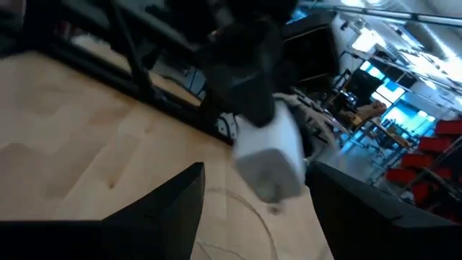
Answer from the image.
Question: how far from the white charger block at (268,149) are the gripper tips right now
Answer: 0.012 m

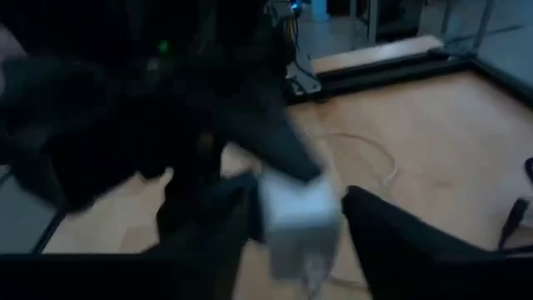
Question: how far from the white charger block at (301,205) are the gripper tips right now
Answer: 0.014 m

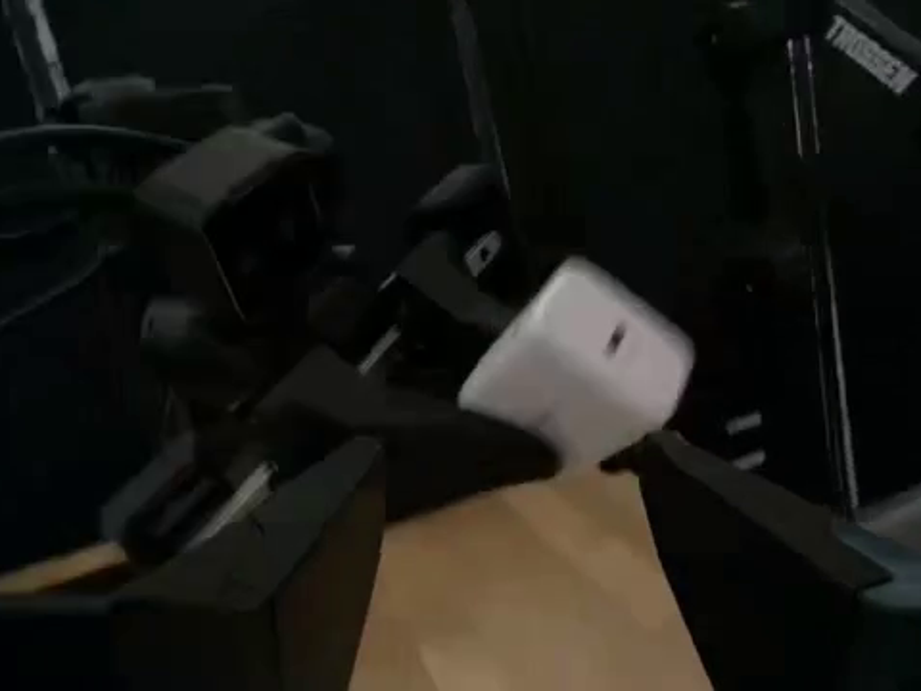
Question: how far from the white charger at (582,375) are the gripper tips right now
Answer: 0.050 m

